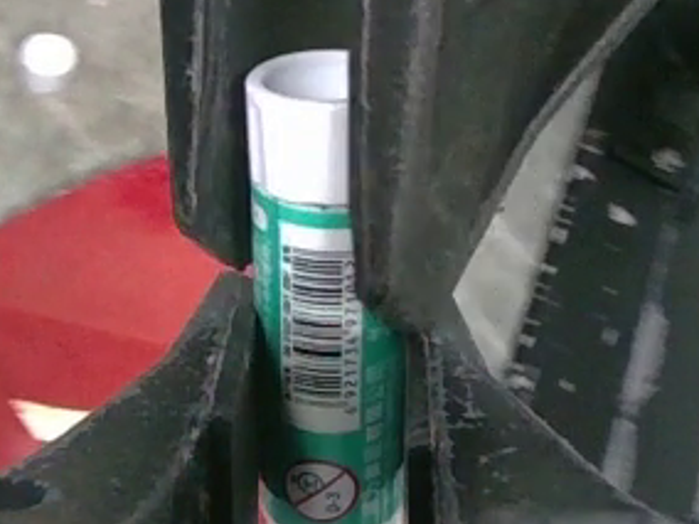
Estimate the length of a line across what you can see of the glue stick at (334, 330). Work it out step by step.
Physical span: about 1.5 cm
Opposite edges: (261, 333), (384, 328)
Apparent span = sqrt((384 - 261)^2 + (333 - 328)^2) = 123 px
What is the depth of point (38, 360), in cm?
43.4
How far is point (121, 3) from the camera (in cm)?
50.3
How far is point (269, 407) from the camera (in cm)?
9.6
